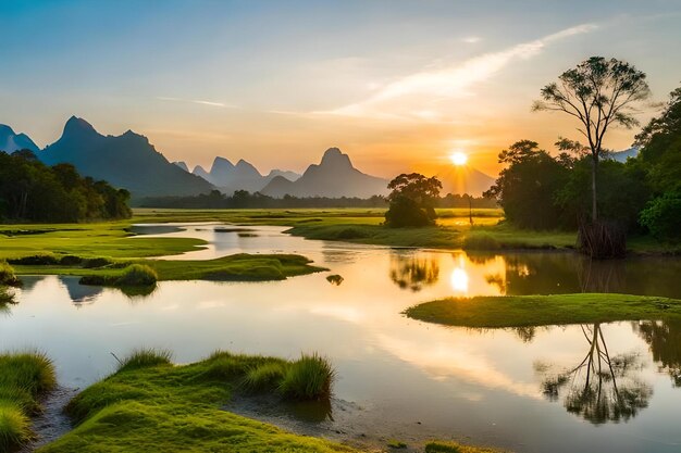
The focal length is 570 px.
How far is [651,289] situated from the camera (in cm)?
3538

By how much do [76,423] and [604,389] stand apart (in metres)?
13.6

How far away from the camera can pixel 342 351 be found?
20062 millimetres

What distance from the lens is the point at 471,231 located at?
259ft

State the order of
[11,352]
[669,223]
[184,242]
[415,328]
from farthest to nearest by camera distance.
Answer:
[184,242]
[669,223]
[415,328]
[11,352]

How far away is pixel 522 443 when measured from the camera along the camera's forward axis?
12.0m

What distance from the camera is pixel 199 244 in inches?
2719

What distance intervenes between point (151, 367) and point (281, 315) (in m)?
10.4

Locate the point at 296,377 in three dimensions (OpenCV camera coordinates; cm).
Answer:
(-114, 390, 1472)

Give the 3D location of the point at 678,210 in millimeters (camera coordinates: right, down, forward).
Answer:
(31144, -1505, 52562)

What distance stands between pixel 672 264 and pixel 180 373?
46.2 meters

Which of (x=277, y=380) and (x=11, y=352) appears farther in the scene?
(x=11, y=352)

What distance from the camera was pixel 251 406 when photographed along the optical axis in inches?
548

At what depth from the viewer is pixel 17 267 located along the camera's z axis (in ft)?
136

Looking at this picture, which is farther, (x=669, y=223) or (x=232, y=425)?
(x=669, y=223)

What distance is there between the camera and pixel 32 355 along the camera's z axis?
16125 mm

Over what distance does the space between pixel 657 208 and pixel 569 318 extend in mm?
35672

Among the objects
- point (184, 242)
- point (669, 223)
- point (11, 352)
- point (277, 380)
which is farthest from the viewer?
point (184, 242)

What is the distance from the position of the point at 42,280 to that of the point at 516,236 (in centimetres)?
5725

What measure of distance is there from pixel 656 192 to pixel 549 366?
5355cm

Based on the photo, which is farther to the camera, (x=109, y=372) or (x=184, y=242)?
(x=184, y=242)

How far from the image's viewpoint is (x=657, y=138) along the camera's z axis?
65125 mm

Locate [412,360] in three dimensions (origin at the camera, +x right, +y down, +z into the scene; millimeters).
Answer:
(2362, 4368, 18609)
